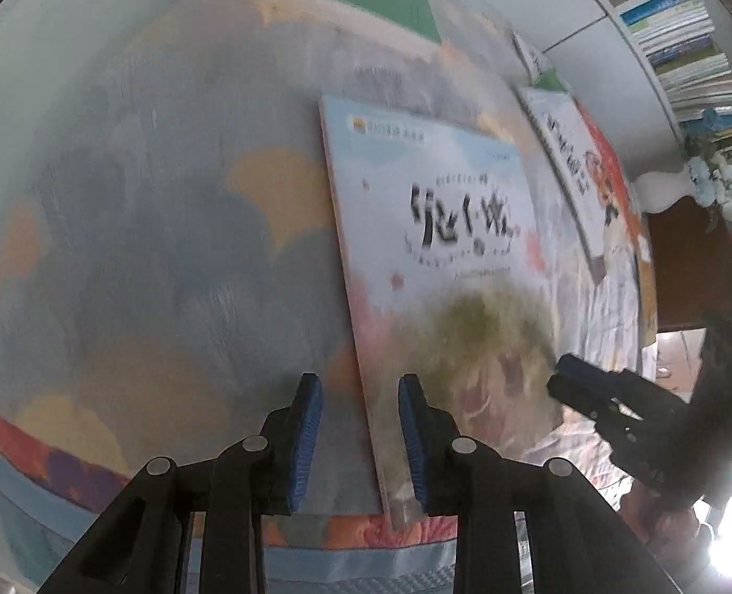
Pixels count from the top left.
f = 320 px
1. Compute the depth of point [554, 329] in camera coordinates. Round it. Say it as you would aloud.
eight inches
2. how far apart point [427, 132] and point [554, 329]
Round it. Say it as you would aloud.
six inches
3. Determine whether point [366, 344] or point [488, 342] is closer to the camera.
point [366, 344]
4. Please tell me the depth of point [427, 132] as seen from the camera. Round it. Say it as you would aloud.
seven inches
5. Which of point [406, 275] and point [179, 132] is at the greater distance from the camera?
point [406, 275]
